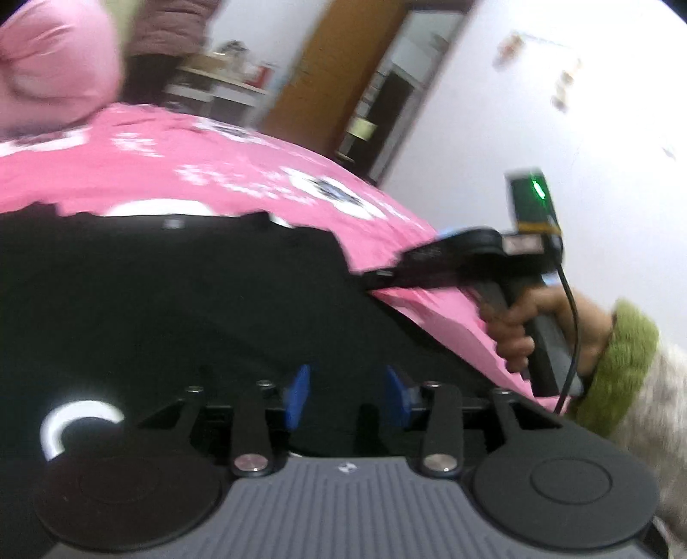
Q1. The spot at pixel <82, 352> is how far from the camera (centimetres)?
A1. ~10.3 centimetres.

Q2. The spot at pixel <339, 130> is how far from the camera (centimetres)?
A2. ~242.2 centimetres.

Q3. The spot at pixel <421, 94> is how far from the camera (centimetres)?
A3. ~174.0 centimetres.

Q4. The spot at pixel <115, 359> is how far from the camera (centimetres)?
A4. ~11.3 centimetres.

